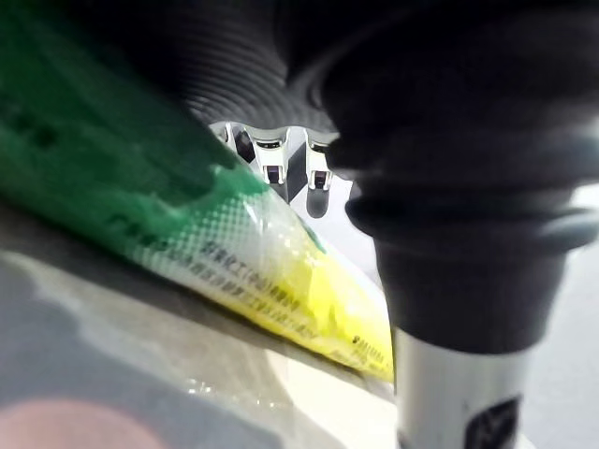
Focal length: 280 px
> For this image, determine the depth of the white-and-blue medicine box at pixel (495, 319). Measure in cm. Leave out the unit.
Not in this picture
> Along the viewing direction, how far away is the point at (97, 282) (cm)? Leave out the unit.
7
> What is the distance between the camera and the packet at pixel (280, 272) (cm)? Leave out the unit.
9
